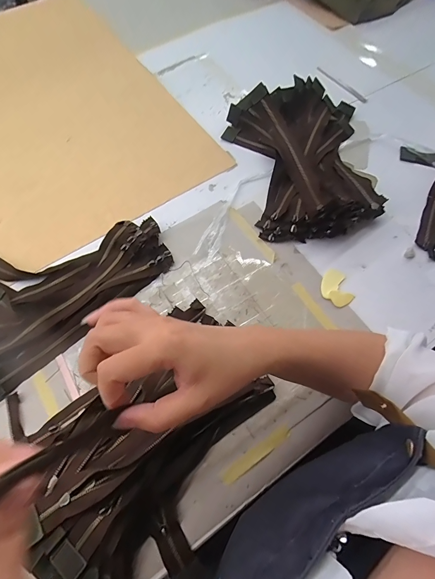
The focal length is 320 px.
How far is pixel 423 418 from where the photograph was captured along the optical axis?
281 mm

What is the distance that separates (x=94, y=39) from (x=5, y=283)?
521mm

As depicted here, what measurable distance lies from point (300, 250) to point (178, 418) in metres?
0.378

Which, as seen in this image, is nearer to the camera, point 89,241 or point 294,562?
point 294,562

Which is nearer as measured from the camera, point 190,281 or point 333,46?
point 190,281

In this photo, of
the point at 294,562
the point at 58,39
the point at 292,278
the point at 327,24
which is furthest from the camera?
the point at 327,24

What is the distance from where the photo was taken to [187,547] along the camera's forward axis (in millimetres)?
363

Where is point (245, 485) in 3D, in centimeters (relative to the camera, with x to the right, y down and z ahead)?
(3.5, 24.2, 38.9)

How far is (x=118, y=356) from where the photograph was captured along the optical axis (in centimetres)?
21.2

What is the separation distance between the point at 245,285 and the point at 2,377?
370 mm

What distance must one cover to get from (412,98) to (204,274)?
540 mm

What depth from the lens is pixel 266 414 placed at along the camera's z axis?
42.6 centimetres

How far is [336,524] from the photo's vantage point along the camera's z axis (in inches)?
8.36

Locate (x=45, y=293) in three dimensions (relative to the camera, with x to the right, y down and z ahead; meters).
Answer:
(-0.261, 0.007, 0.480)

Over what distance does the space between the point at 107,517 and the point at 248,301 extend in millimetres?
319

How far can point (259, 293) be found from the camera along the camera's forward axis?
1.631ft

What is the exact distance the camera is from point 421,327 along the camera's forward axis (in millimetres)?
466

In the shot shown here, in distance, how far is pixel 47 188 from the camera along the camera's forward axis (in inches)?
22.59

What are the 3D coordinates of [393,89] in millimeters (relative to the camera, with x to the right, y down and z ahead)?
(341, -388, 613)

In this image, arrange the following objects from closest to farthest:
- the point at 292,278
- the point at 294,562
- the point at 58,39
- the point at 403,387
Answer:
1. the point at 294,562
2. the point at 403,387
3. the point at 292,278
4. the point at 58,39

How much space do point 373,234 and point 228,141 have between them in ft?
1.067

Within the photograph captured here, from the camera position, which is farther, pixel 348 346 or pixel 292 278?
pixel 292 278

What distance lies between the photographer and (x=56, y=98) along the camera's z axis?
0.619 meters
